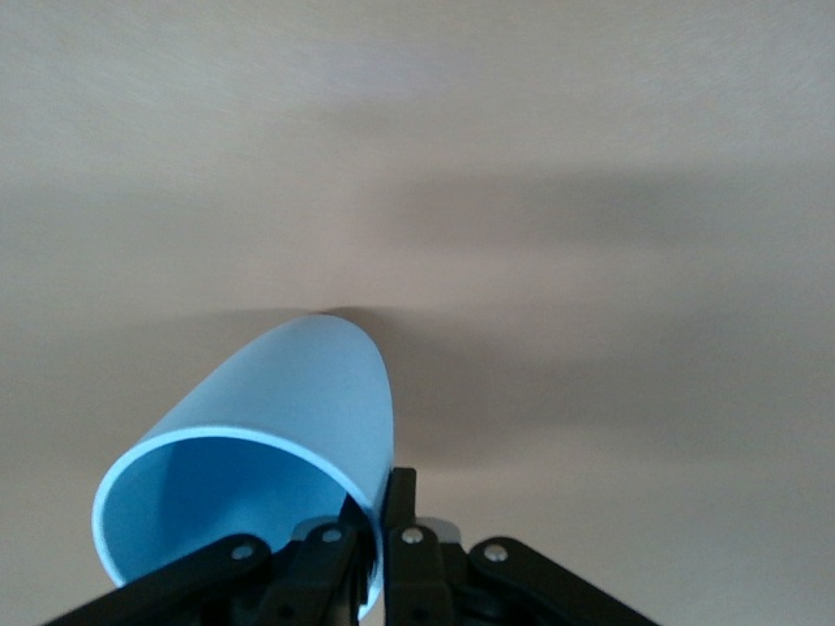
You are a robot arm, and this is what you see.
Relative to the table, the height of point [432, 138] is 0 millimetres.
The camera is 221 millimetres above the table.
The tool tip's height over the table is 87 millimetres.
